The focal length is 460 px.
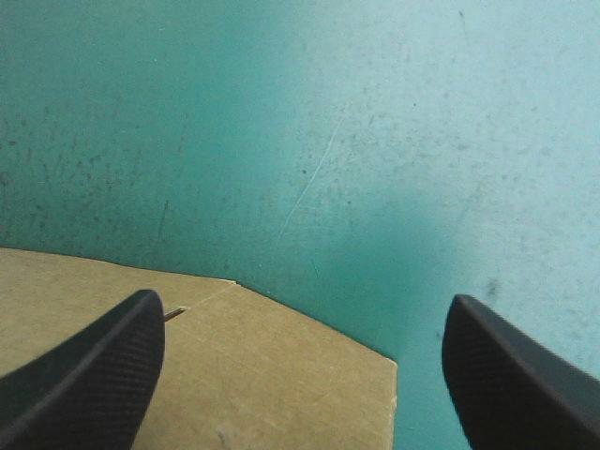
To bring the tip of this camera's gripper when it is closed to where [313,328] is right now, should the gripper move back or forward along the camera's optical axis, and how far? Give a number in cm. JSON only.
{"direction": "forward", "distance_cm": 13.3}

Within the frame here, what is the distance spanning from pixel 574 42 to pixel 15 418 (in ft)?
0.897

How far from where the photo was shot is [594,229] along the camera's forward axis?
23.8 cm

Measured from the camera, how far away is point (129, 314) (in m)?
0.102

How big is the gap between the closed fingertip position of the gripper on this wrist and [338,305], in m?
0.150

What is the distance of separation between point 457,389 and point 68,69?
296 mm

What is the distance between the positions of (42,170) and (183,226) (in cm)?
10.5

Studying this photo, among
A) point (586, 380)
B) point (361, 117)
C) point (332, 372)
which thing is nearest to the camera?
point (586, 380)

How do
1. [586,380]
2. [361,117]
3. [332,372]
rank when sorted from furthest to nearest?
[361,117], [332,372], [586,380]

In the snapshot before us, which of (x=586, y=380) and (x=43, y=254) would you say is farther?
(x=43, y=254)

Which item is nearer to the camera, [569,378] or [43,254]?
[569,378]

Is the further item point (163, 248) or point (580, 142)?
point (163, 248)

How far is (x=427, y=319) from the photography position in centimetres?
25.7

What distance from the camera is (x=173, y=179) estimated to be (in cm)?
28.8

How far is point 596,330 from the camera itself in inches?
9.41

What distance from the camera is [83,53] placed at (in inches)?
11.77

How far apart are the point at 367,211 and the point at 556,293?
0.105 metres

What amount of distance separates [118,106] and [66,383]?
249mm

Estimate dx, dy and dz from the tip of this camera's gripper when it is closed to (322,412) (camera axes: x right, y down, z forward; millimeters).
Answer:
(7, 47, 54)

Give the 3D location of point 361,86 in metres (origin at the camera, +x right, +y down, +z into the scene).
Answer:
(0.035, -0.066, 0.262)

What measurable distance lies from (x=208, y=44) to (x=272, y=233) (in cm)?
12.1

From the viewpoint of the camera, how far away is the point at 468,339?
0.349ft

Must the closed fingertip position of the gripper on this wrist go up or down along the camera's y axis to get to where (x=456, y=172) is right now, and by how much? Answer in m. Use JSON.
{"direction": "up", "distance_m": 0.049}

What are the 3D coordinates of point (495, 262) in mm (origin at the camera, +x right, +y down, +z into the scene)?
(105, 31, 249)

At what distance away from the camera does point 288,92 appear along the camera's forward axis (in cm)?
27.1

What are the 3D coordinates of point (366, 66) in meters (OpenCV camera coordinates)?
(0.038, -0.077, 0.261)

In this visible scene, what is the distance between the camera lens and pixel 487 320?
0.103 metres
